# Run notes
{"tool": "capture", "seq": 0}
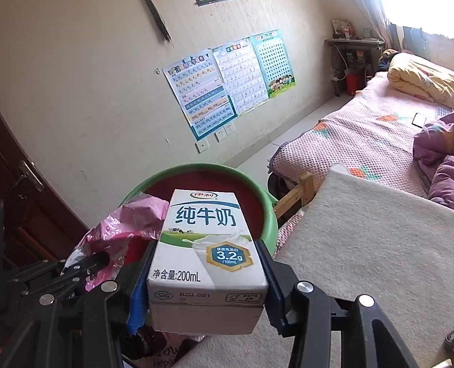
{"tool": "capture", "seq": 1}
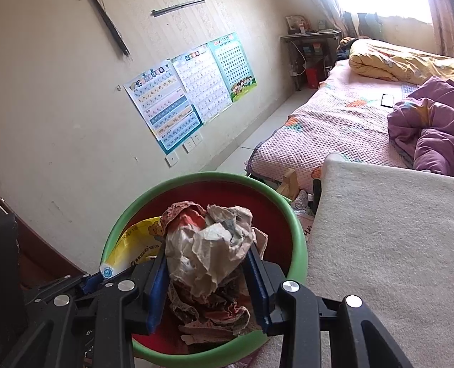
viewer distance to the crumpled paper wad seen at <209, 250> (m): 0.096
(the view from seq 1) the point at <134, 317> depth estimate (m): 0.059
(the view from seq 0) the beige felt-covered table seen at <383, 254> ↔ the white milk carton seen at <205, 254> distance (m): 0.217
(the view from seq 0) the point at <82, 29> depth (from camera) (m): 0.824
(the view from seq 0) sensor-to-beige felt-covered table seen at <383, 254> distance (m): 0.192
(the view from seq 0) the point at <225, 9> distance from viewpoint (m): 1.260
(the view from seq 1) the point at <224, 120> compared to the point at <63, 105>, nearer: point at <63, 105>
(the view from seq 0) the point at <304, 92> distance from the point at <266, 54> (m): 0.651
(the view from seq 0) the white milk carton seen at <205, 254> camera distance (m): 0.096
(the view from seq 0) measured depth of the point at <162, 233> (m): 0.107
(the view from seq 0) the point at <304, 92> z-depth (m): 2.042
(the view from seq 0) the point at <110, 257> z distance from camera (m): 0.200
